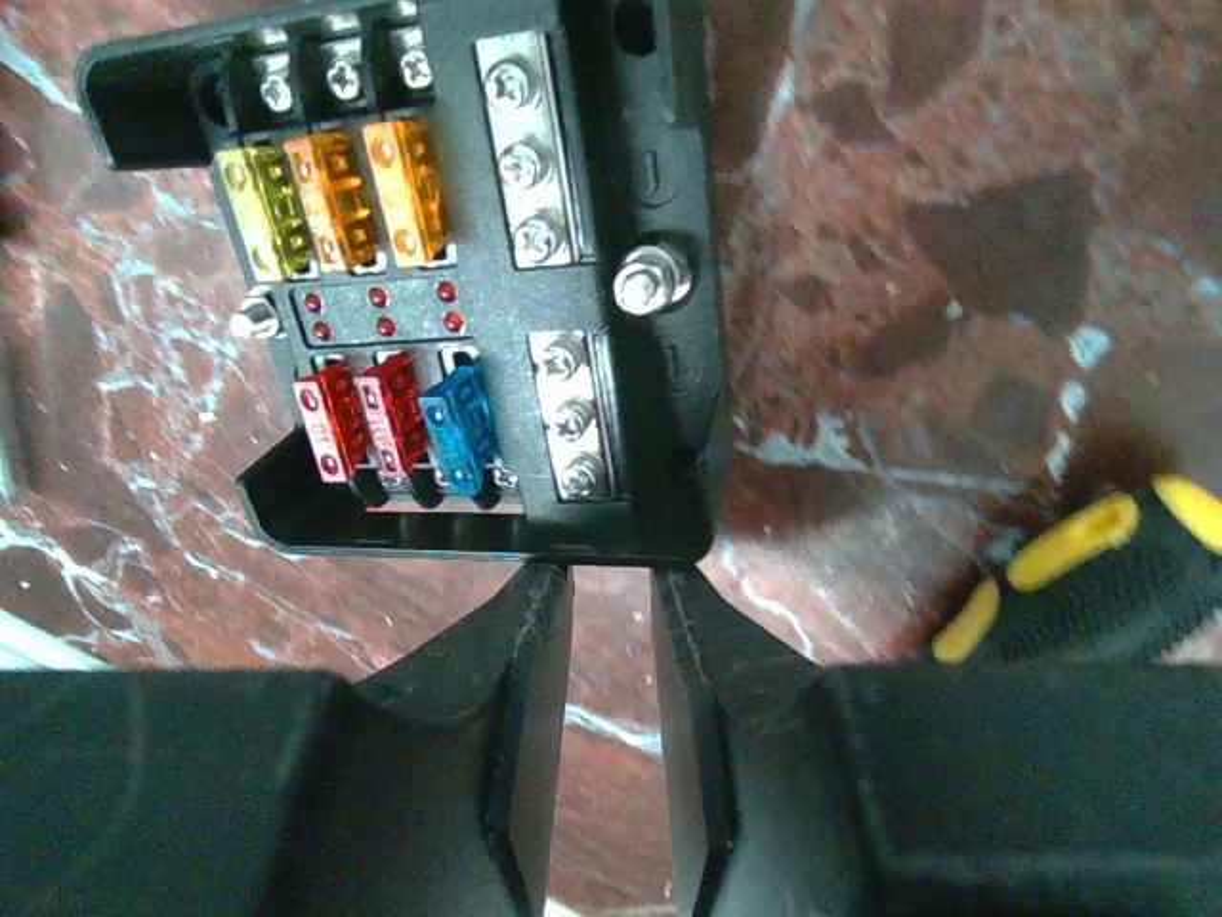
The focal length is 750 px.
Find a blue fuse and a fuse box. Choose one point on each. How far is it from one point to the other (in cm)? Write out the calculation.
Blue fuse: at (455, 405), depth ≈ 11.6 cm
Fuse box: at (464, 199), depth ≈ 10.4 cm
Gap across the image ≈ 2.8 cm
Depth gap = 11.6 − 10.4 = 1.2 cm
Distance = √(gap across the image² + depth gap²) = √(2.8² + 1.2²) = 3.0 cm
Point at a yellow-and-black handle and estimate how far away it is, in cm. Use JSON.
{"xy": [1121, 581], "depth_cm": 11.3}
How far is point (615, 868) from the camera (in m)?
0.215
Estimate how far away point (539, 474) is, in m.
0.123
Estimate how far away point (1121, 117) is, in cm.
10.5
